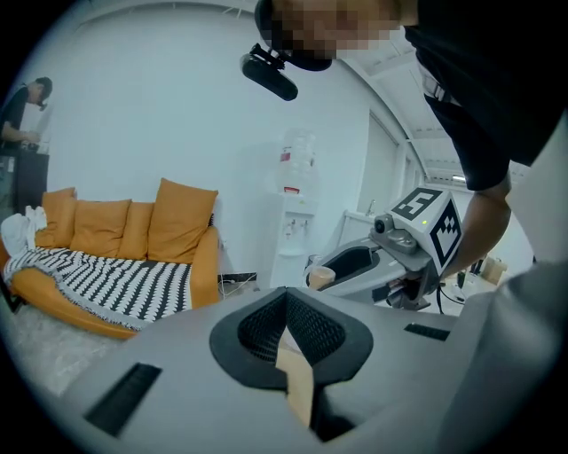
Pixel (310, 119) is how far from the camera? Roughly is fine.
~114cm
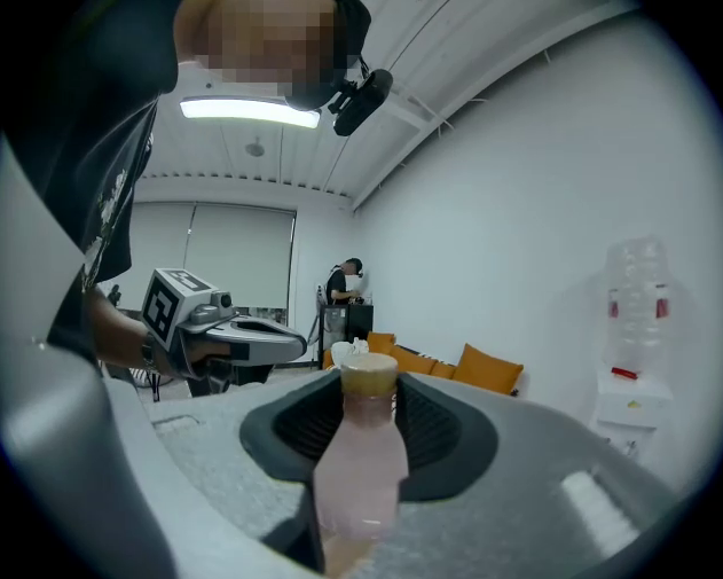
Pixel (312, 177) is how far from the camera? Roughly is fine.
~248cm
